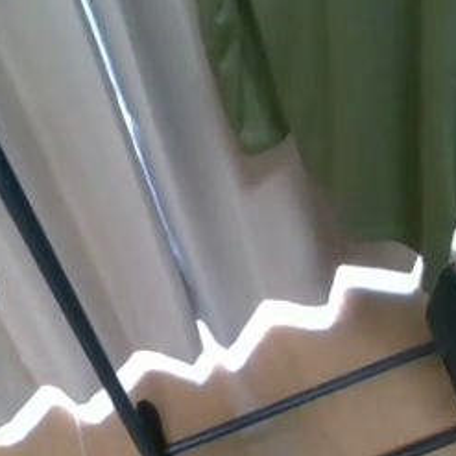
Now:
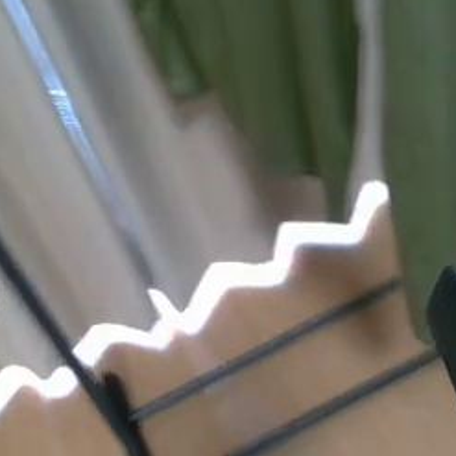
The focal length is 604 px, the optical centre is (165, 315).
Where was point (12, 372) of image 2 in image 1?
[47, 391]
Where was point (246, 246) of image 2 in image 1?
[303, 290]
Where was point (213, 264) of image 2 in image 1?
[263, 302]
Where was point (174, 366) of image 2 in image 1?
[213, 401]
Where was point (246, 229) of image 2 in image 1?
[306, 275]
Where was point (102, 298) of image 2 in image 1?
[146, 324]
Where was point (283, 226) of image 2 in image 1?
[338, 269]
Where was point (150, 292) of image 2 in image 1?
[197, 324]
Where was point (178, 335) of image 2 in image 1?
[218, 369]
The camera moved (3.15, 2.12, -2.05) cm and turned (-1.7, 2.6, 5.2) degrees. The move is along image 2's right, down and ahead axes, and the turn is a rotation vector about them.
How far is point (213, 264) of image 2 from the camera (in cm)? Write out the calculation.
Match in image 1: (263, 302)
Lens distortion: small
Without the rotation = (263, 302) rotated by (1.7, -2.6, -5.2) degrees = (233, 277)
Parallax in x = 233 - 213 = 20 px
Pixels from centre = 233 - 165 = 68 px
Depth = (focal length * move right - pixels from centre * move ahead) / parallax = (604 * 3.15 - 68 * (-2.05)) / 20 = (1902.6 - (-139.4)) / 20 = 2042 / 20 = 102.1 cm
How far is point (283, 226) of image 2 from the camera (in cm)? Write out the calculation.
Match in image 1: (338, 269)
Lens distortion: small
Without the rotation = (338, 269) rotated by (1.7, -2.6, -5.2) degrees = (304, 237)
Parallax in x = 304 - 283 = 21 px
Pixels from centre = 304 - 165 = 139 px
Depth = (focal length * move right - pixels from centre * move ahead) / parallax = (604 * 3.15 - 139 * (-2.05)) / 21 = (1902.6 - (-284.95)) / 21 = 2187.55 / 21 = 104.2 cm
